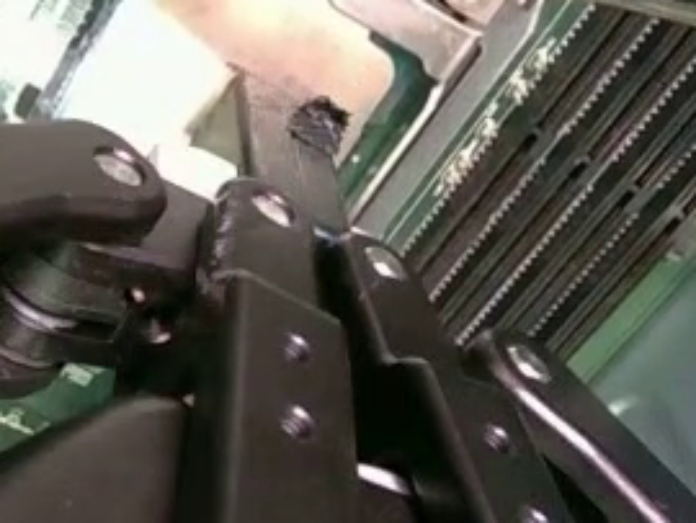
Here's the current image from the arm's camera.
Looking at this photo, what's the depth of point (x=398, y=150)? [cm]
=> 17.3
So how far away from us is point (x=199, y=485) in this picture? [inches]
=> 2.9
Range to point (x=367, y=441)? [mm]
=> 107
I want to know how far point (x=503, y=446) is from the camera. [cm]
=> 9.9
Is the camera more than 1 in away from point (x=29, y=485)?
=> yes
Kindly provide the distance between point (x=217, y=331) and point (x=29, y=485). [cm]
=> 2.6
